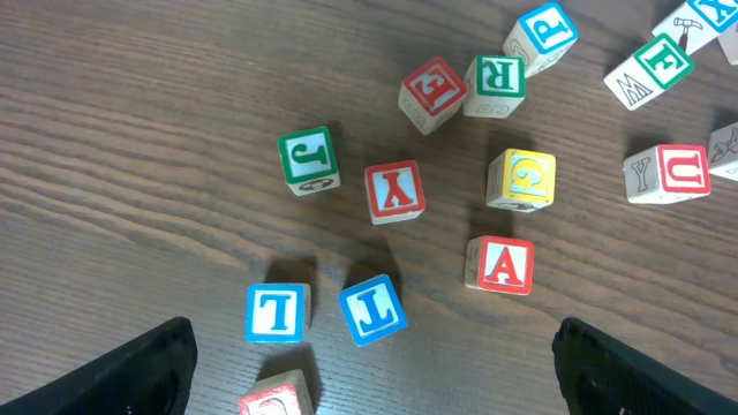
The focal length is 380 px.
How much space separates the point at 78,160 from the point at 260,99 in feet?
0.406

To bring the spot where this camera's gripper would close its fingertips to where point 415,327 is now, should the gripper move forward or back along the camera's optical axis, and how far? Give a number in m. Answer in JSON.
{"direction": "forward", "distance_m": 0.134}

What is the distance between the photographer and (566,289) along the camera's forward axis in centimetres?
23.6

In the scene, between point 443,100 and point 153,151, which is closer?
point 443,100

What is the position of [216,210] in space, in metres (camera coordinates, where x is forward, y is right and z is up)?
(0.239, -0.099, -0.002)

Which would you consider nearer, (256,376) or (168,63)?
(256,376)

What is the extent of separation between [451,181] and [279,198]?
0.368 feet

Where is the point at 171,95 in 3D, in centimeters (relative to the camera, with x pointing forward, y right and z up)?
(25.2, -13.6, 7.6)

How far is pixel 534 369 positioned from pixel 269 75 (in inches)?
10.07

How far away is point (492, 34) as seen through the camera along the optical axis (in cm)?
26.6

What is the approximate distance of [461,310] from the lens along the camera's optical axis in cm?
23.2

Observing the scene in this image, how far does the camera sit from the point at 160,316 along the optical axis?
0.744ft

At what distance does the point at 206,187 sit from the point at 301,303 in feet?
0.337

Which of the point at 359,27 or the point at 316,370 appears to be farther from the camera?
the point at 359,27

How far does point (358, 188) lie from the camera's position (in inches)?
9.60

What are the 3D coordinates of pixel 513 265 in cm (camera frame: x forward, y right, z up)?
(20.7, 7.9, -3.2)

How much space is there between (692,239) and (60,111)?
42.8 centimetres

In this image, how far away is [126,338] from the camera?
0.735ft

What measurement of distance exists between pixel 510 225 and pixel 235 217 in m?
0.176

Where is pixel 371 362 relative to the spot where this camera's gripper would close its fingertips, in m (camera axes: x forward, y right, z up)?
(0.130, 0.001, -0.060)

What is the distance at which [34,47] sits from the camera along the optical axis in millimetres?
256

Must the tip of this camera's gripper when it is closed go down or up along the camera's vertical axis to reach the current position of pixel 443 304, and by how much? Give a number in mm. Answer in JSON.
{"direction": "down", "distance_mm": 26}

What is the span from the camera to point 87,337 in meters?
0.224

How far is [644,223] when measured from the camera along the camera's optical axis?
244mm

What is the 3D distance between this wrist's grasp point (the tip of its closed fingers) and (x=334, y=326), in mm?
140
